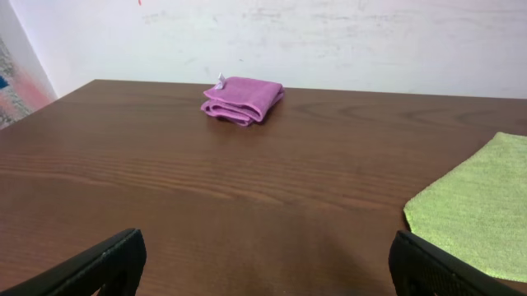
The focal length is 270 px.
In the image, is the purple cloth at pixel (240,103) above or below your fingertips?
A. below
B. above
B
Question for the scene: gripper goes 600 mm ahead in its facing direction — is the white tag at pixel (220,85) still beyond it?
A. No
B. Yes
A
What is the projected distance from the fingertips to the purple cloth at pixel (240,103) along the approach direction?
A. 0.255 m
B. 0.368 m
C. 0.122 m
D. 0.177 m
B
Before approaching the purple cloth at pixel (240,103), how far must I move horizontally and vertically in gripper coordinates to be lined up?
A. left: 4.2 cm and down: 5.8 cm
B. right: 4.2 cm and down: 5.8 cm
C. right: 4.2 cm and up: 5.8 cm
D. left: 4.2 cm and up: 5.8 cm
A
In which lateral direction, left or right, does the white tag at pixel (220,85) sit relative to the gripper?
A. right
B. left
B
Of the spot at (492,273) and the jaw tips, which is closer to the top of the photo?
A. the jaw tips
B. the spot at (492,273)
A
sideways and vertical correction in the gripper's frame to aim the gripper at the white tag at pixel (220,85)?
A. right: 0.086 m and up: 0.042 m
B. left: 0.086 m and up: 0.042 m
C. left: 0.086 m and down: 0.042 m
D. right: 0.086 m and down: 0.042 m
C
